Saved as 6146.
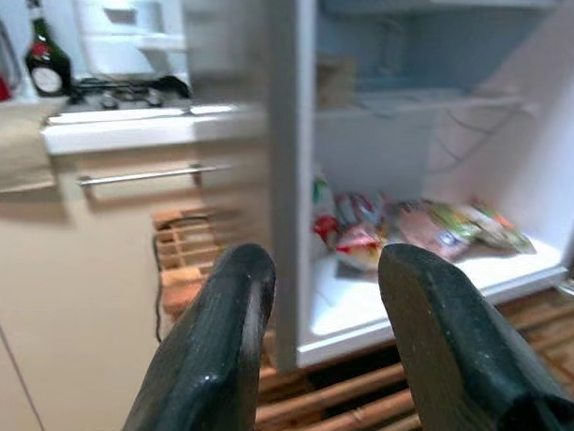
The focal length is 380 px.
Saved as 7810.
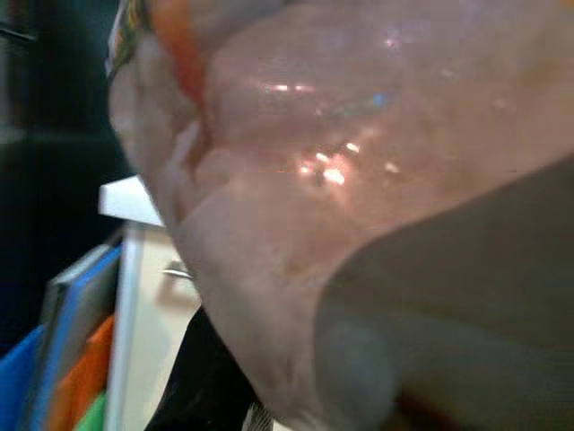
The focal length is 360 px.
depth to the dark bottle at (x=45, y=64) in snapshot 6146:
908 mm.
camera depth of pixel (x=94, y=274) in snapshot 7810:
405 mm.
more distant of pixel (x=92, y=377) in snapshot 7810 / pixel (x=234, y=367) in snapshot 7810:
Pixel (x=92, y=377) in snapshot 7810.
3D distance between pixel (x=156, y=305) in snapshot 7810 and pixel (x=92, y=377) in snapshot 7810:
117 mm.
